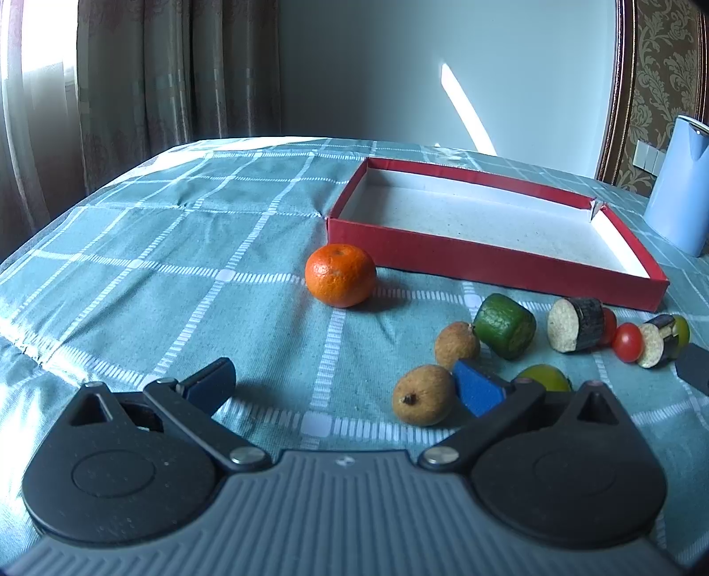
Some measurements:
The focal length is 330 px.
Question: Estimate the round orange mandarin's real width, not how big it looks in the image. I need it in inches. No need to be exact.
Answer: Maybe 2 in.

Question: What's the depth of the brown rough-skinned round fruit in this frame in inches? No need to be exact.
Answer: About 5 in.

